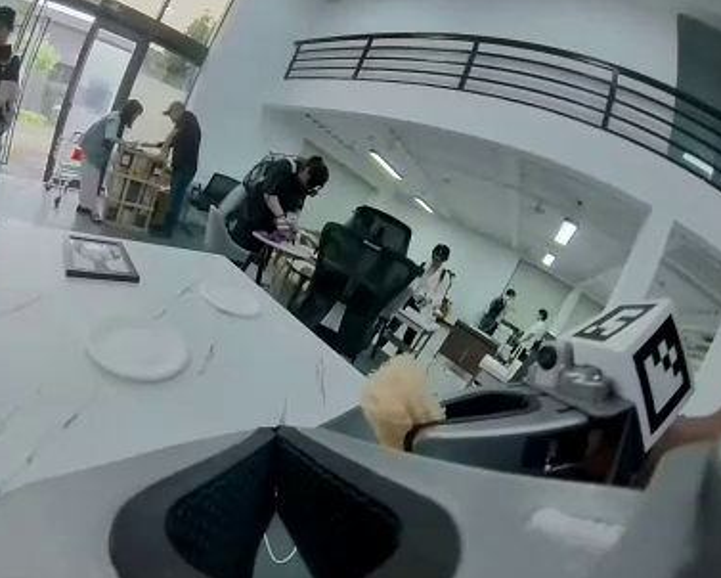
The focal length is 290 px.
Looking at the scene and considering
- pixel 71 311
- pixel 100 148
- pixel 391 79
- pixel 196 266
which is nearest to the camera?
pixel 71 311

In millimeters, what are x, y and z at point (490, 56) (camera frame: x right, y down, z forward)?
(1582, -2497, 2714)

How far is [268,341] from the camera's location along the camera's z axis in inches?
22.34

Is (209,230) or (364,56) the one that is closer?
(209,230)

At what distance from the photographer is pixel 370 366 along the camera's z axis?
2677mm

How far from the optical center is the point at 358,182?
18.637ft

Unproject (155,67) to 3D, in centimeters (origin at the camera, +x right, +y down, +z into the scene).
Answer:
(-268.7, -325.0, 280.4)

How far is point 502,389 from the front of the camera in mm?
207

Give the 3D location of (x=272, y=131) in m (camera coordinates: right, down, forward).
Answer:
(-1.396, -2.755, 4.448)

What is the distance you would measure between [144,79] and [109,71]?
51.2cm

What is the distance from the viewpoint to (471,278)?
238.11 inches

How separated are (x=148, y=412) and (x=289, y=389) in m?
0.239

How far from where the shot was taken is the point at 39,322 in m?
0.238

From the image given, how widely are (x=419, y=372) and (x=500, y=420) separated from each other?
0.052 m

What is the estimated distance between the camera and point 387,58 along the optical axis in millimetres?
3279

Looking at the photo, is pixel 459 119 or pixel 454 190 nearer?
pixel 459 119

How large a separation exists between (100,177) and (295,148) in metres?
3.431

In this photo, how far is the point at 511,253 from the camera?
5780 millimetres

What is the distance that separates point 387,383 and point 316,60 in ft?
17.062

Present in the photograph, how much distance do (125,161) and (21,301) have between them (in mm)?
3149

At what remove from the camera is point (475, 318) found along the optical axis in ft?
19.840

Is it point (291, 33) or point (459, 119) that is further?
point (291, 33)

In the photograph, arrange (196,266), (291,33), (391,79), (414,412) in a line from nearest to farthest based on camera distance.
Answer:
(414,412) < (196,266) < (391,79) < (291,33)
